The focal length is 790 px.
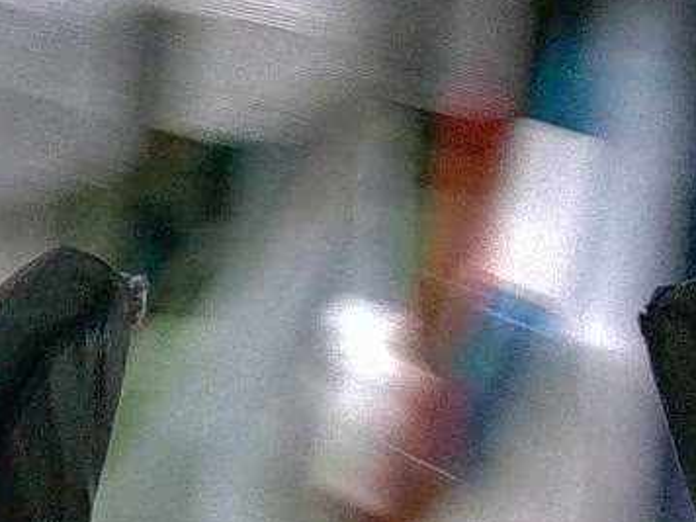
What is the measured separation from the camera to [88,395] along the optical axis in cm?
8.2

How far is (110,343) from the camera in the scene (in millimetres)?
89

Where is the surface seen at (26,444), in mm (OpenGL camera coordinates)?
(-27, -16, -66)

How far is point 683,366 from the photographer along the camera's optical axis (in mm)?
94

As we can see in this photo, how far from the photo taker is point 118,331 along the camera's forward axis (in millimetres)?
91

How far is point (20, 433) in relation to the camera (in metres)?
0.07

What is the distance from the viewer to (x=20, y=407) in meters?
0.07

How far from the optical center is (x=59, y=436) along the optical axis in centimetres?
7.4

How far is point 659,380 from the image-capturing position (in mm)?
102

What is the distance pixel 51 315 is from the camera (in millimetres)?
75
